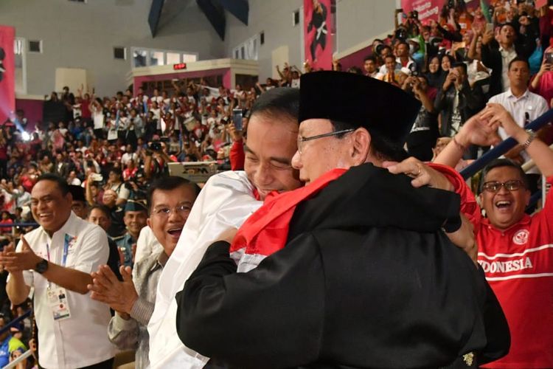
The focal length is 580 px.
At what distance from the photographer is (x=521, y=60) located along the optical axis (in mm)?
5262

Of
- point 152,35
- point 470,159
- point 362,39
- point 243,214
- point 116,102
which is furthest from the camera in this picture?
point 152,35

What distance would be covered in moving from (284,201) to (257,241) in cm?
9

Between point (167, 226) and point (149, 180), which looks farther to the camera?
point (149, 180)

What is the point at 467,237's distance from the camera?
1189mm

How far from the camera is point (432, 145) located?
547 cm

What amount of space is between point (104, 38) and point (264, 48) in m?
6.86

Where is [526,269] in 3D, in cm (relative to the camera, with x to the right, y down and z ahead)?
(108, 37, 249)

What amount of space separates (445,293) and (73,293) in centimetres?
255

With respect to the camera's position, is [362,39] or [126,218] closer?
[126,218]

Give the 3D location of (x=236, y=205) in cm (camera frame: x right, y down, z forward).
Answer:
(-10, 5, 137)

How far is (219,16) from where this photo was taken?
24.5 metres

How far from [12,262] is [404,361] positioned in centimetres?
232

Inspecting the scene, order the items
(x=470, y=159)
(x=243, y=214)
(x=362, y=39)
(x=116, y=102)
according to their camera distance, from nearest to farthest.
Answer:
(x=243, y=214)
(x=470, y=159)
(x=362, y=39)
(x=116, y=102)

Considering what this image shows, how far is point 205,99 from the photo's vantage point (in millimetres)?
17281

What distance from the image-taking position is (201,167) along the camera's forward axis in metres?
6.03

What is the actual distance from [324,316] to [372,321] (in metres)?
0.08

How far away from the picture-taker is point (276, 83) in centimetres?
1511

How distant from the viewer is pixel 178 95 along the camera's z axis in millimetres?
17891

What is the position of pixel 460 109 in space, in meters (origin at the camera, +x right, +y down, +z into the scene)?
(1.80, -0.73, 5.62)

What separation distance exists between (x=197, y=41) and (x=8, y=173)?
10876 millimetres

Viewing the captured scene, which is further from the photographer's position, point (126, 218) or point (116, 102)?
point (116, 102)

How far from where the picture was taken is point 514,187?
264cm
